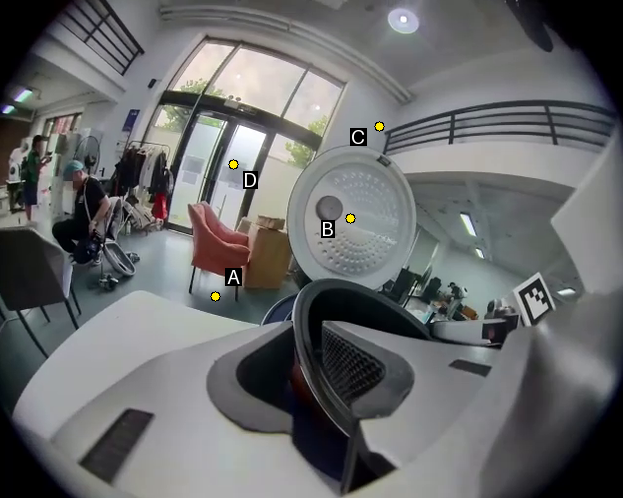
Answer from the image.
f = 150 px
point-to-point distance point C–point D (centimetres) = 326
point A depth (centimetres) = 138
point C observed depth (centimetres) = 265
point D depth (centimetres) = 237
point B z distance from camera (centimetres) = 26
